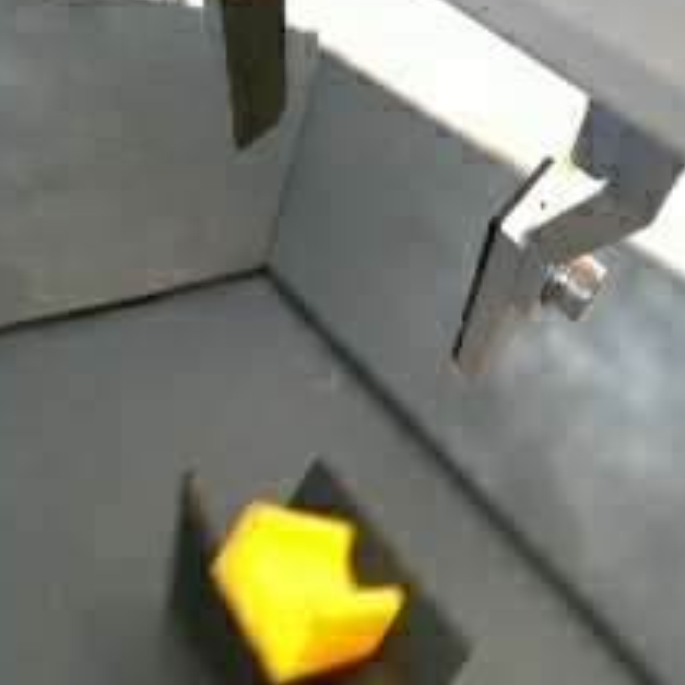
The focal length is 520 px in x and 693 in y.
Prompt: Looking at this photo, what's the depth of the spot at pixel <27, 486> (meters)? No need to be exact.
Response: about 0.29 m

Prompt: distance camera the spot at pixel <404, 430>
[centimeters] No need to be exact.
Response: about 43 cm

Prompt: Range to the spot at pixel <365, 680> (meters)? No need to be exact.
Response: about 0.27 m

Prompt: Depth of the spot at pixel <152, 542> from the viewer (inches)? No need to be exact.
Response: about 12 in

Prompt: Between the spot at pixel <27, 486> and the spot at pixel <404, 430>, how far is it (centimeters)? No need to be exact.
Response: about 27 cm

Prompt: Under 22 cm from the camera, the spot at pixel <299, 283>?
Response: nope

